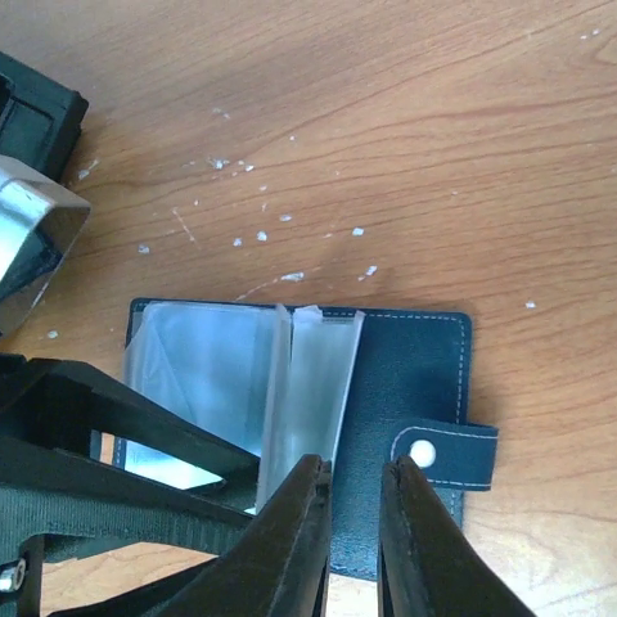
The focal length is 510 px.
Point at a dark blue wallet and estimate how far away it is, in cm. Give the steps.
Position in the image: (411, 369)
Edges: (341, 435), (493, 458)
Size in pixels = √((493 - 341)² + (458 - 435)²) = 154 px
Real size ≈ 5.8 cm
Depth = focal length × real size / size in pixels = 510 × 5.8 / 154 = 19.2 cm
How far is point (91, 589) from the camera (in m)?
0.23
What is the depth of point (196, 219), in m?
0.24
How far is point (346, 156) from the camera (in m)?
0.22
